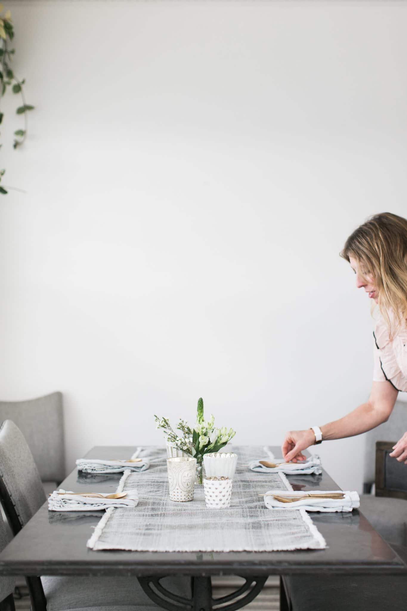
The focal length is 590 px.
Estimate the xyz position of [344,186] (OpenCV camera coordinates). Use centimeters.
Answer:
(75, -64, 313)

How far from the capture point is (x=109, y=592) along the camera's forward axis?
1586 millimetres

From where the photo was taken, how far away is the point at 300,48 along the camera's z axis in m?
3.14

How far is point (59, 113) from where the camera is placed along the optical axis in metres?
3.12

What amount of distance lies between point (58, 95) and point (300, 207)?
1.42 meters

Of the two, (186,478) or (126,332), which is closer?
(186,478)

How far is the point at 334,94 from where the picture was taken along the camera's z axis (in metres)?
3.13

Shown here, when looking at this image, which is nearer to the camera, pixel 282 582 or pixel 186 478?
pixel 186 478

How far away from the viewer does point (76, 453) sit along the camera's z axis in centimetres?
311

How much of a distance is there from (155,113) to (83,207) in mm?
628

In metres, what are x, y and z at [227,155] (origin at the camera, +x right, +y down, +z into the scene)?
(0.13, -0.80, 3.12)

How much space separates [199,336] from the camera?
10.2 feet

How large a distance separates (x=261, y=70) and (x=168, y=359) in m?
1.62

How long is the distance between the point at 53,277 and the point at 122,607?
76.0 inches

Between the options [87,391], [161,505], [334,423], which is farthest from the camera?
[87,391]

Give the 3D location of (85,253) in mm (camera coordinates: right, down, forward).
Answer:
(-627, -275, 3115)

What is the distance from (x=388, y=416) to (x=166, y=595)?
115 cm

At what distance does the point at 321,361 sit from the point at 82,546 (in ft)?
6.94

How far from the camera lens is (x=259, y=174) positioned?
3.12 metres

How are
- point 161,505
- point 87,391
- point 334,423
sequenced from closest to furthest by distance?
point 161,505 → point 334,423 → point 87,391

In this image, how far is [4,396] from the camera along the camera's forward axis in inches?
122

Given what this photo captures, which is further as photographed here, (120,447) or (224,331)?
(224,331)

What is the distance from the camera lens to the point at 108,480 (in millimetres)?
1774
